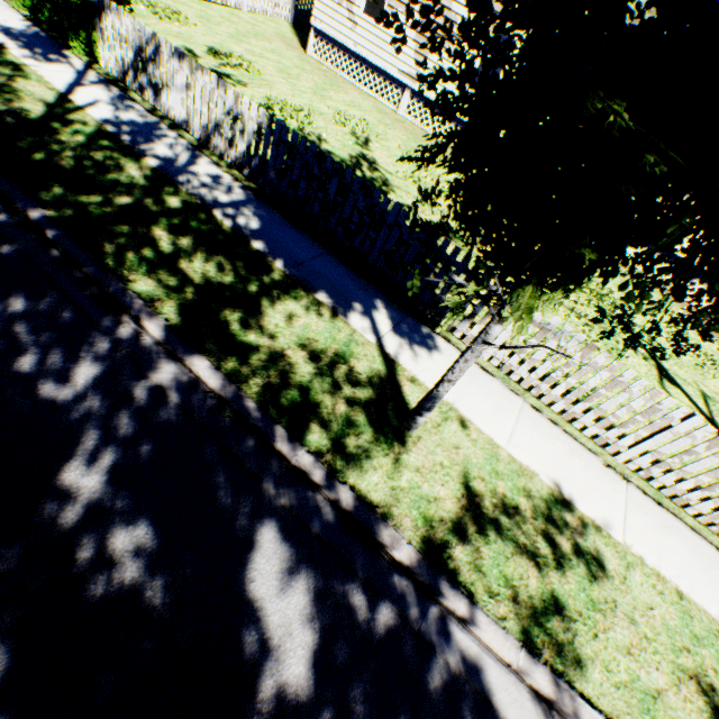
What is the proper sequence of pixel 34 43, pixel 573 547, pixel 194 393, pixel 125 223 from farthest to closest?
pixel 34 43
pixel 125 223
pixel 573 547
pixel 194 393

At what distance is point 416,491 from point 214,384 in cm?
244

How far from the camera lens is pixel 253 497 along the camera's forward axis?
3.35 metres

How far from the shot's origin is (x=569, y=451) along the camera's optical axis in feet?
17.0

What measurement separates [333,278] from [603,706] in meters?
5.71

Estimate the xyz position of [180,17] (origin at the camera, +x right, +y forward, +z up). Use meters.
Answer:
(-6.00, 12.04, 11.46)

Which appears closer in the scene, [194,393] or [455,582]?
[455,582]

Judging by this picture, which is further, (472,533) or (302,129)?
(302,129)

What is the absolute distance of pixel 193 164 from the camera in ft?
21.1

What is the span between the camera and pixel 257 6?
646 inches

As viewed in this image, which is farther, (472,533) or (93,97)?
(93,97)

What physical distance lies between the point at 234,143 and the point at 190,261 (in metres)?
3.24

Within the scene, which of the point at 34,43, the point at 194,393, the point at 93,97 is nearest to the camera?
the point at 194,393

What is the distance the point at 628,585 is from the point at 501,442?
78.8 inches

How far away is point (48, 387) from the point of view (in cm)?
331

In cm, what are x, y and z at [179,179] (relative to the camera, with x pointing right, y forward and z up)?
(-300, 597, 300)

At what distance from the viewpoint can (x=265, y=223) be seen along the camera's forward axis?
6070 millimetres

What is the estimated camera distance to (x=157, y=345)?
400 centimetres

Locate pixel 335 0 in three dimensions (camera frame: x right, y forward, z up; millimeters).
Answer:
(-920, 13688, 13666)

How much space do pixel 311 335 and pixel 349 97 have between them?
12.9 meters

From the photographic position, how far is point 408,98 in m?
14.0

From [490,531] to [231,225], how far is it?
5567mm

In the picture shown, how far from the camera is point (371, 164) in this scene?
9.86 metres
